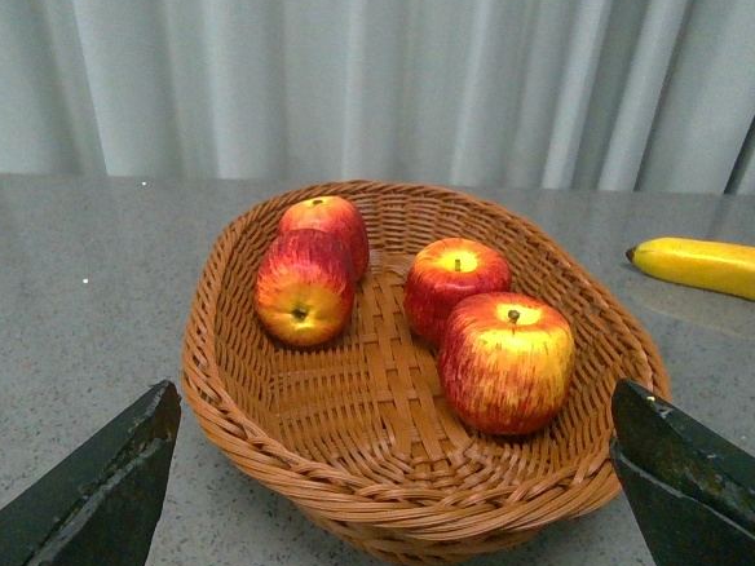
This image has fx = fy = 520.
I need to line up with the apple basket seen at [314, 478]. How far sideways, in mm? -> left: 18 millimetres
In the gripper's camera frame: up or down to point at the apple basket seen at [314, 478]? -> down
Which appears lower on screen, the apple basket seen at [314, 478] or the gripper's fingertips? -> the apple basket seen at [314, 478]
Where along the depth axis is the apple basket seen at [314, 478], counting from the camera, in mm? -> 188 millimetres
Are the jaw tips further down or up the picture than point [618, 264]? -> down
